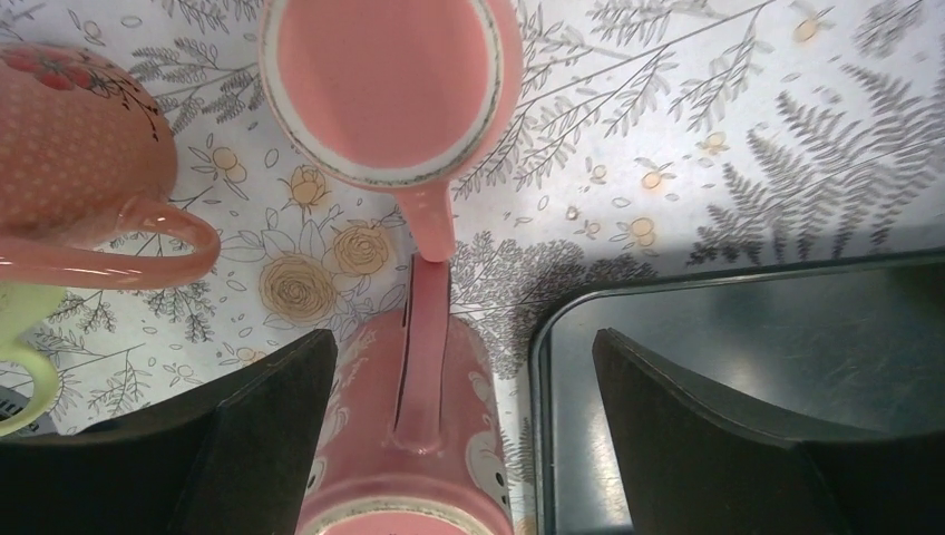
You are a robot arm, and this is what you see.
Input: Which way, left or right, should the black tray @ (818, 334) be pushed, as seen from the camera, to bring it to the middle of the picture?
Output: left
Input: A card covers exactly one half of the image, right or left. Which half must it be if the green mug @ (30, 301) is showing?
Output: right
